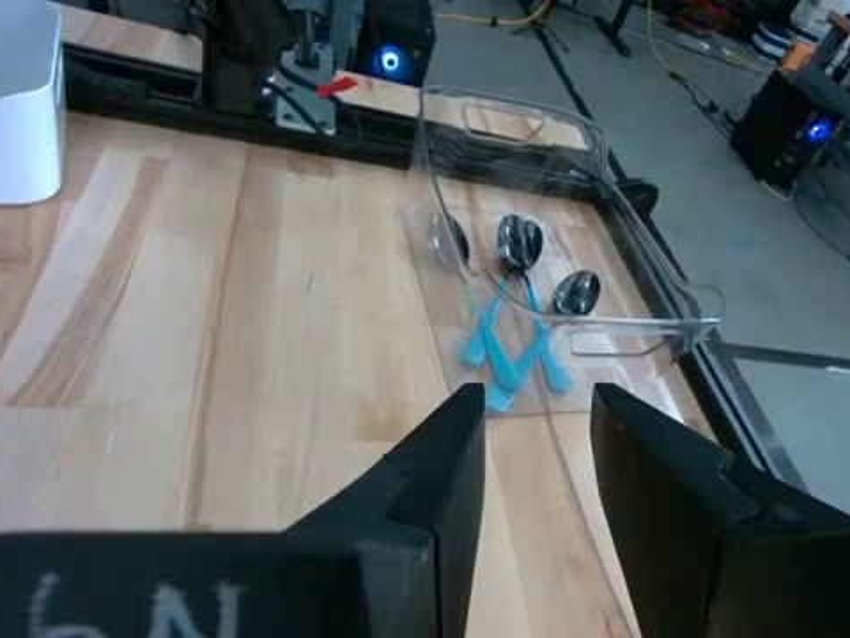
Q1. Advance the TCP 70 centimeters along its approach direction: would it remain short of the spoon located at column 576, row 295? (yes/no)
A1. no

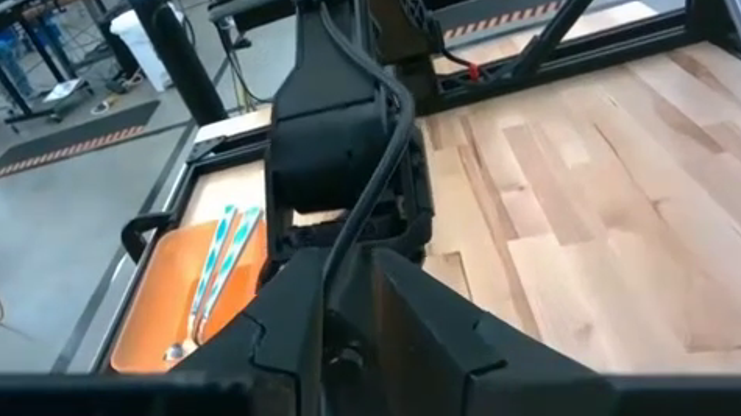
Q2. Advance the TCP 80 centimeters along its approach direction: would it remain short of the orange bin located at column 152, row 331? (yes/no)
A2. no

